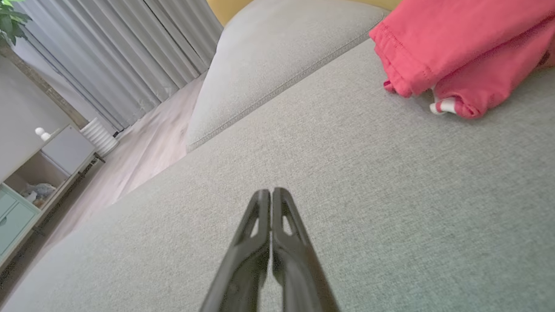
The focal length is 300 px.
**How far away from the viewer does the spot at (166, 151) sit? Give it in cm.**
202.2

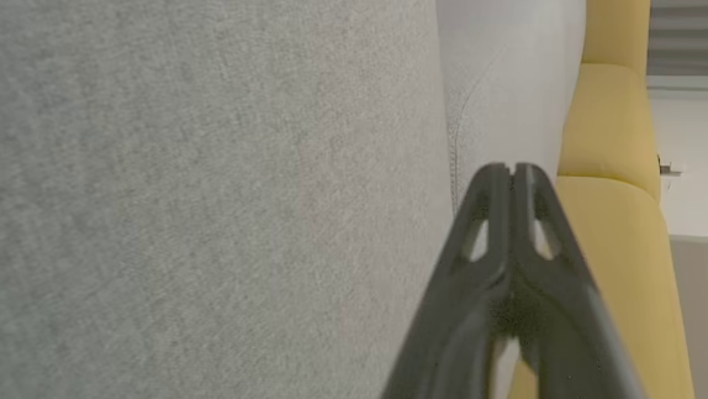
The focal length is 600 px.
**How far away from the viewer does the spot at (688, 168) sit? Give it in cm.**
227.1

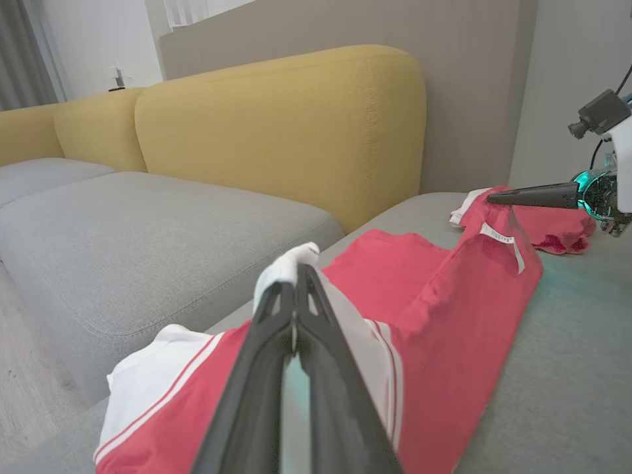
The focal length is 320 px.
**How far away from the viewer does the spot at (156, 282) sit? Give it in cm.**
47.8

